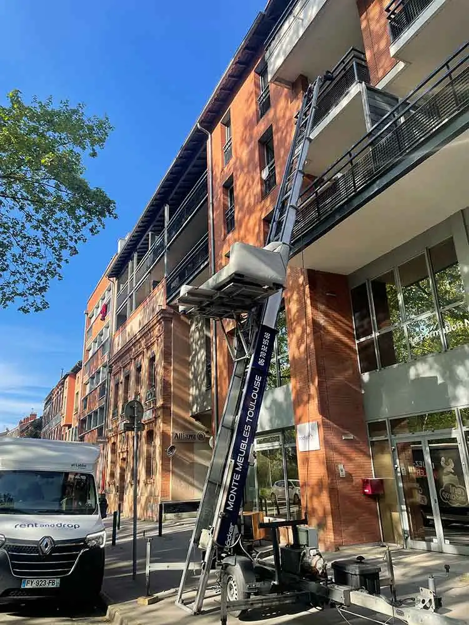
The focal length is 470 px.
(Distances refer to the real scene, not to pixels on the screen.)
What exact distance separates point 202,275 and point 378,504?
1221cm

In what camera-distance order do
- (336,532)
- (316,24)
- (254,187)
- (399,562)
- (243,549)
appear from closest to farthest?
(243,549)
(399,562)
(336,532)
(316,24)
(254,187)

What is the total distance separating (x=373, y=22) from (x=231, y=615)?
13209 mm

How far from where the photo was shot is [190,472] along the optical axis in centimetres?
2078

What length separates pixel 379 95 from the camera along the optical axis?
432 inches

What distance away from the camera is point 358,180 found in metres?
10.8

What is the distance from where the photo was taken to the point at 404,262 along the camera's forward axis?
11273mm

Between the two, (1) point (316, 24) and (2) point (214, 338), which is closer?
(1) point (316, 24)

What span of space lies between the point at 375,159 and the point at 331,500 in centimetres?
774

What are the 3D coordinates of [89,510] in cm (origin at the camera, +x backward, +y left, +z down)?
(-802, 248, 340)

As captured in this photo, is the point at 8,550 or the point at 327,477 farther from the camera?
the point at 327,477

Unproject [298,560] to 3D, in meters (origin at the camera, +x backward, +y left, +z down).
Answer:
(-5.54, -0.76, 2.94)

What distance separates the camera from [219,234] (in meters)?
18.8

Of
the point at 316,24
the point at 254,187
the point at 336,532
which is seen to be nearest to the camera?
the point at 336,532

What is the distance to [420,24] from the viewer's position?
995cm

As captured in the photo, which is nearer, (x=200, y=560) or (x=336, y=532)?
(x=200, y=560)

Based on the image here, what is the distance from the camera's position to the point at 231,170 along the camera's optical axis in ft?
61.4

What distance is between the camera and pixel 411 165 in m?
8.68

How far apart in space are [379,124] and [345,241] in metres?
2.68

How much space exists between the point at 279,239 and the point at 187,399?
15.8 metres

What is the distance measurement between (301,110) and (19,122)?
780 centimetres

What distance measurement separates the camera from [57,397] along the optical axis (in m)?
61.4

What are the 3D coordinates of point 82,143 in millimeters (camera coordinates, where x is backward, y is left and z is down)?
(-13891, 4495, -5014)
